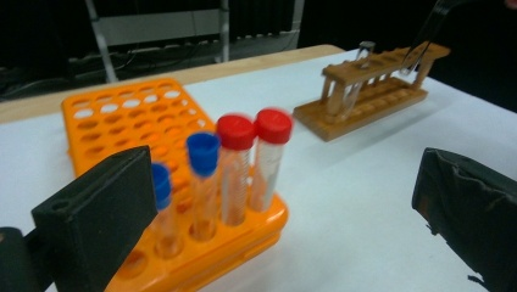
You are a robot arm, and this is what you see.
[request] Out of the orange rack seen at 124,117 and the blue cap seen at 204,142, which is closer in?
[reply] The blue cap, by the look of it.
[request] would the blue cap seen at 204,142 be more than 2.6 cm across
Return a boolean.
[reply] false
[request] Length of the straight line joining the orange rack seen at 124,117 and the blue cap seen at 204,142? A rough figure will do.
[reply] ~17 cm
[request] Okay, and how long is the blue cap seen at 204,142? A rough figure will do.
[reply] My estimate is 2 cm.
